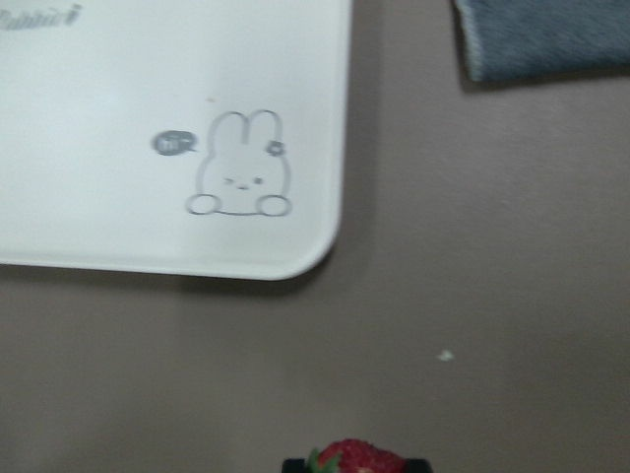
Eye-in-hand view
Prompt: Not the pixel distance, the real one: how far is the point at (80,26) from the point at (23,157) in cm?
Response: 9.8

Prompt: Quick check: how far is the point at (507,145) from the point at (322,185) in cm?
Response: 9.6

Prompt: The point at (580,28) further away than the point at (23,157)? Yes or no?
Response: No.

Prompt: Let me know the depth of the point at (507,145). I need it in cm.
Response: 23.1

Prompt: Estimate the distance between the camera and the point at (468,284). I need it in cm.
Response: 21.9

